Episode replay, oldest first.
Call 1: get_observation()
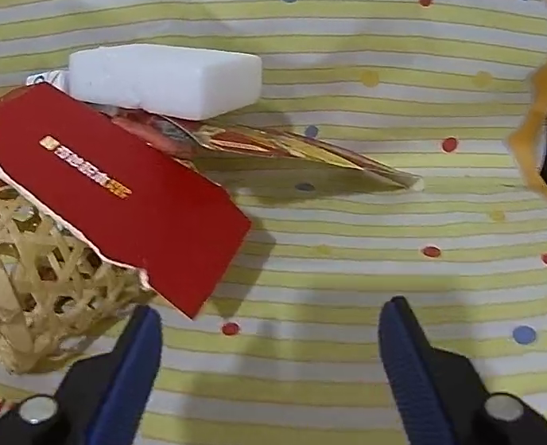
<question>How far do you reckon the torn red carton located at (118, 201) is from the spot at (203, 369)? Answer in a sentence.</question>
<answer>The vector from the torn red carton located at (118, 201) to the spot at (203, 369) has a length of 3.6 inches.</answer>
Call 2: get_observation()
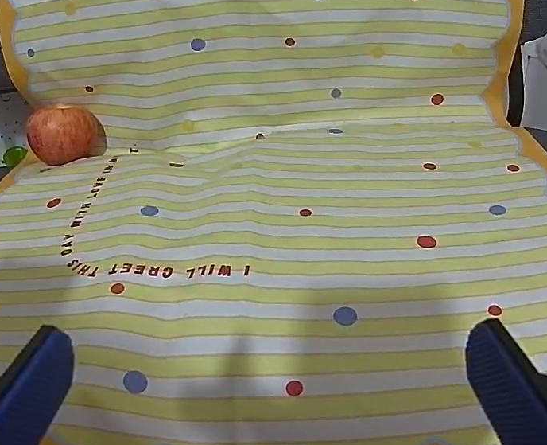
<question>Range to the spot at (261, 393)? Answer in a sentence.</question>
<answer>The camera sees the spot at (261, 393) at a depth of 10.6 inches.</answer>
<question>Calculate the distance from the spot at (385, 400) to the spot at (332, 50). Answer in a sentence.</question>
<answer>Going straight from the spot at (385, 400) to the spot at (332, 50) covers 14.4 inches.</answer>
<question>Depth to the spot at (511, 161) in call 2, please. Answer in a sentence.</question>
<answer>Relative to the camera, the spot at (511, 161) in call 2 sits at a depth of 17.1 inches.</answer>
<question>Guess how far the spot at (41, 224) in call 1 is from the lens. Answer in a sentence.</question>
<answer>The photo places the spot at (41, 224) in call 1 at a depth of 7.6 inches.</answer>
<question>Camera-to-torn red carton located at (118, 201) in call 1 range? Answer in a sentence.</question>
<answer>From the look of it, the torn red carton located at (118, 201) in call 1 is 8.6 inches from the camera.</answer>
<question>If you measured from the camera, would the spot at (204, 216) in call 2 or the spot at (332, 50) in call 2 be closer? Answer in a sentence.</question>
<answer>Of the spot at (204, 216) in call 2 and the spot at (332, 50) in call 2, the lower depth value goes to the spot at (204, 216) in call 2.</answer>
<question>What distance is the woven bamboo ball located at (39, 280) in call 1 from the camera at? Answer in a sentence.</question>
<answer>Along the camera's viewing axis, the woven bamboo ball located at (39, 280) in call 1 is 7.3 inches out.</answer>
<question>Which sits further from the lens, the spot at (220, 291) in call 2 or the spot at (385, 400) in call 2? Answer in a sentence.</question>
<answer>Of the spot at (385, 400) in call 2 and the spot at (220, 291) in call 2, the one farther from the camera is the spot at (220, 291) in call 2.</answer>
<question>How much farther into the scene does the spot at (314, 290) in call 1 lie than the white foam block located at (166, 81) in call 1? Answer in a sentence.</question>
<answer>The depth offset of the spot at (314, 290) in call 1 relative to the white foam block located at (166, 81) in call 1 is 1.5 inches.</answer>
